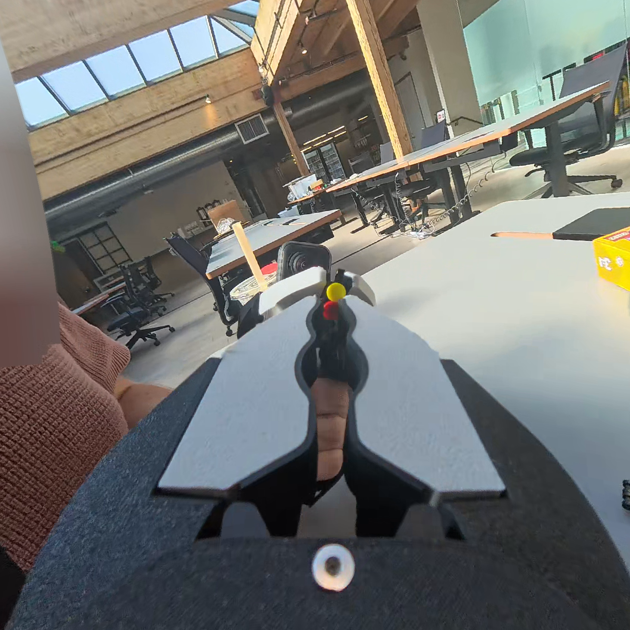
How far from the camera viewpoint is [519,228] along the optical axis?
0.61 m

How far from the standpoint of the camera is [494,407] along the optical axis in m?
0.08

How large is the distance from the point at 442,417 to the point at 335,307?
7.6 centimetres

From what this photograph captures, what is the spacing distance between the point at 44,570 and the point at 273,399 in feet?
0.15

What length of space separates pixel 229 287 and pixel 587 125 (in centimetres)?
279.1

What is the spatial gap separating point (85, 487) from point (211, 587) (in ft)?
0.11

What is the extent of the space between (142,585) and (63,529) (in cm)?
2.1

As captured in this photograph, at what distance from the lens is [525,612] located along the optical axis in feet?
0.14

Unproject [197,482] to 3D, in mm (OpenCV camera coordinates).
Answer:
(-21, 31, 64)

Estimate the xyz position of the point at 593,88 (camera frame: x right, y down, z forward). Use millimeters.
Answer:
(1688, -1355, 2060)

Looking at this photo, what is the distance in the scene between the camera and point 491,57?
4363 mm

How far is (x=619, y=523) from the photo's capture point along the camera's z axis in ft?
0.56

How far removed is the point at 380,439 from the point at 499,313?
38.6cm

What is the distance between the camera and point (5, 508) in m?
0.17

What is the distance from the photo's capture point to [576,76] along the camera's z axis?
262.3 cm

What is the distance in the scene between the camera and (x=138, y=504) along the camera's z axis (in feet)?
0.20

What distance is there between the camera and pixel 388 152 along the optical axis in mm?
4914

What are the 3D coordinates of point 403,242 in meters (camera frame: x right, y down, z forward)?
(0.984, -0.774, 3.779)
